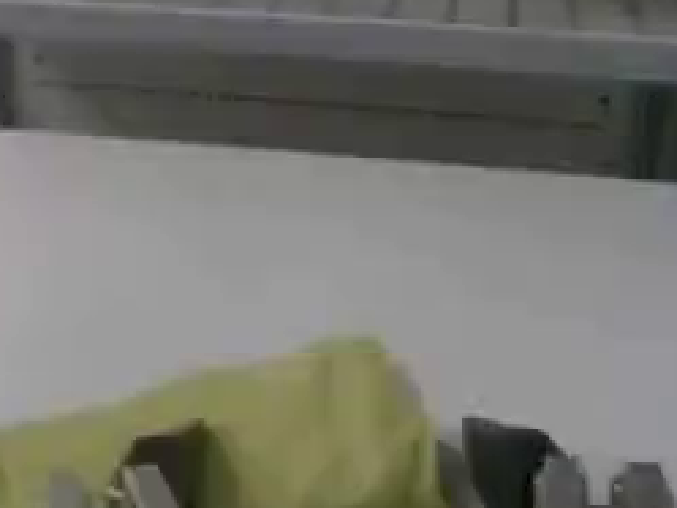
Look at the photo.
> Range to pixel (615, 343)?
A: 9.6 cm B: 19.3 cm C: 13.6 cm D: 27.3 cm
D
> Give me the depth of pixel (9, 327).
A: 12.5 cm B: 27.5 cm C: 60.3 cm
B
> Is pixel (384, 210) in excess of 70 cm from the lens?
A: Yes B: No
B
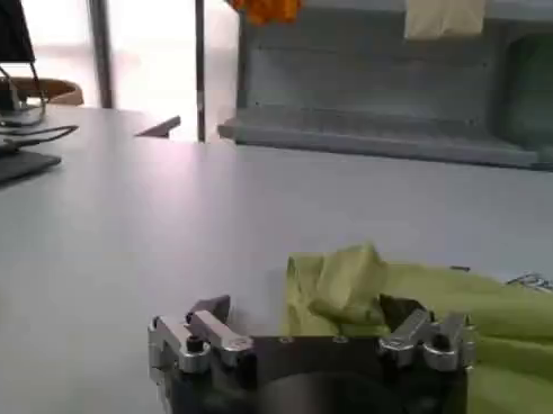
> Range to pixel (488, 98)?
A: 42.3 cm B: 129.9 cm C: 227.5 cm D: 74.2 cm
B
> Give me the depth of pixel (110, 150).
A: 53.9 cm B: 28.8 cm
A
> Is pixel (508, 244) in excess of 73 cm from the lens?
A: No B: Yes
A
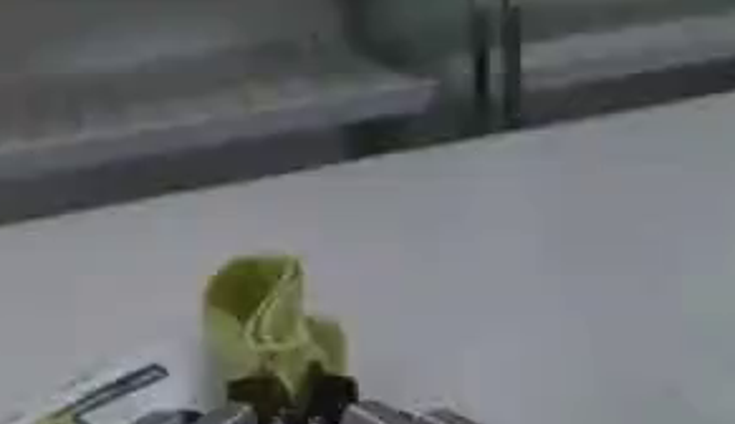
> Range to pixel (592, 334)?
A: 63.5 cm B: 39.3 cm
B
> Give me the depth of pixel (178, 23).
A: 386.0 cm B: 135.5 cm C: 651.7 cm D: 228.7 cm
B
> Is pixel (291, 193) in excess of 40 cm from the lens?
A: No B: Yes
B
